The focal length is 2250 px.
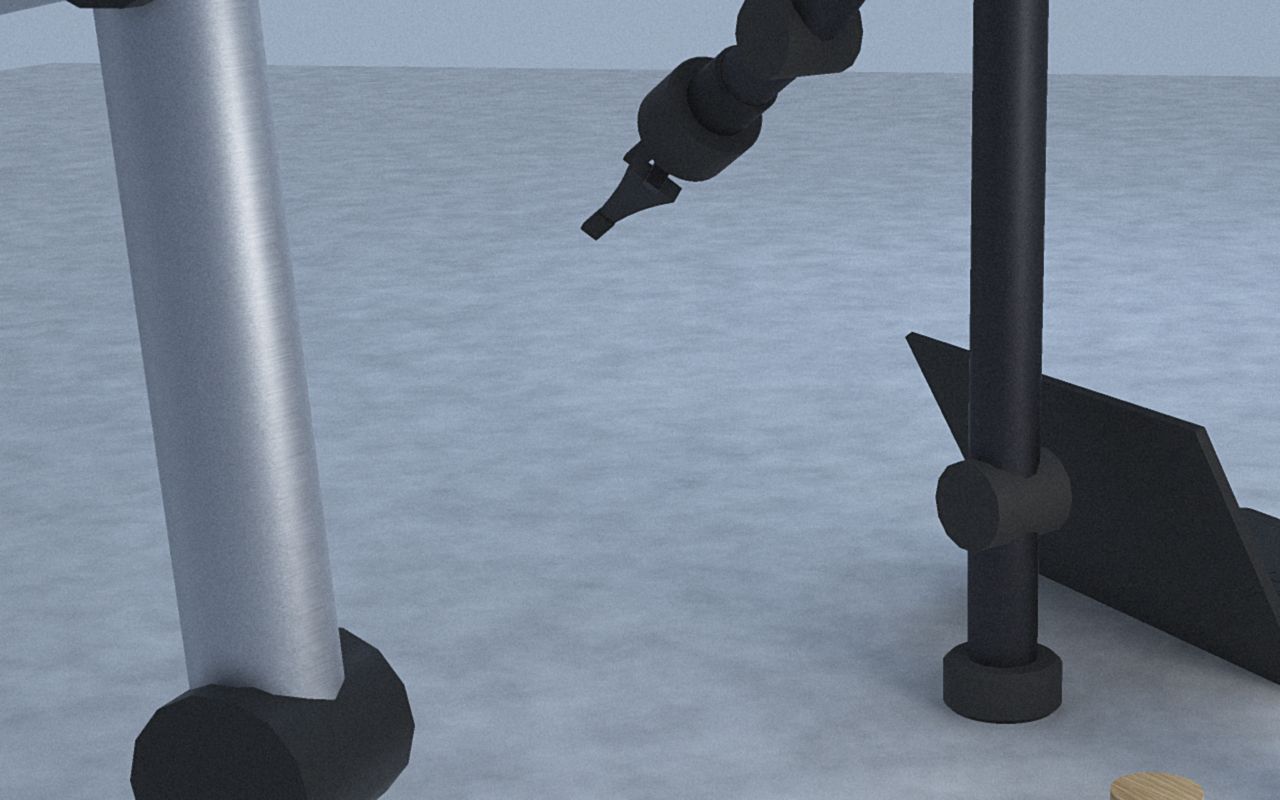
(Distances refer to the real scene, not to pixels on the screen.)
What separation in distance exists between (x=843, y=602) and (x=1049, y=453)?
0.995ft

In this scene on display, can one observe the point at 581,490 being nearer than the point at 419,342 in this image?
Yes

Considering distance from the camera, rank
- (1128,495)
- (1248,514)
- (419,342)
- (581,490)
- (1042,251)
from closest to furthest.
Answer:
(1042,251) → (1128,495) → (1248,514) → (581,490) → (419,342)

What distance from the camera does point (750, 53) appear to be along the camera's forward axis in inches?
62.42

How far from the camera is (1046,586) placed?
1.78 m

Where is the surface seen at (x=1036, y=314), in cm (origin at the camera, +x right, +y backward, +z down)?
(25.7, -146.0, -5.5)

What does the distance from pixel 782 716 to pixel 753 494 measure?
548 millimetres

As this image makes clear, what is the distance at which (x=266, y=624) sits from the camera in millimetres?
1105

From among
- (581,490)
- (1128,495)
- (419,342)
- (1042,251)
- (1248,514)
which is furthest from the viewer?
(419,342)

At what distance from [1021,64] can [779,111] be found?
3728mm

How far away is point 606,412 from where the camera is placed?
2388 mm

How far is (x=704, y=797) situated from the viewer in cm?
140.4

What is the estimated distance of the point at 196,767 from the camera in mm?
1110

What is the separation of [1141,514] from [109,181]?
10.142 ft

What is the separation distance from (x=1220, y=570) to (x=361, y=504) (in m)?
0.85

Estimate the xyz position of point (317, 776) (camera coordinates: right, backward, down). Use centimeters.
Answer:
(-15.8, -110.0, 18.4)

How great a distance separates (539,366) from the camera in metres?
2.62

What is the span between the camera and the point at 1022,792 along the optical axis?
4.580 ft

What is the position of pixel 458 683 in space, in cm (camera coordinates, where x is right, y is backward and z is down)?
(-13.0, -161.3, 20.3)

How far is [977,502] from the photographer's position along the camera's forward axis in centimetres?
147.9

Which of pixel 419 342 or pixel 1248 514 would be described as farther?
pixel 419 342

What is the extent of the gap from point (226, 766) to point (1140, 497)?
2.397 ft

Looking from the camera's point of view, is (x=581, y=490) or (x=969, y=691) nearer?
(x=969, y=691)
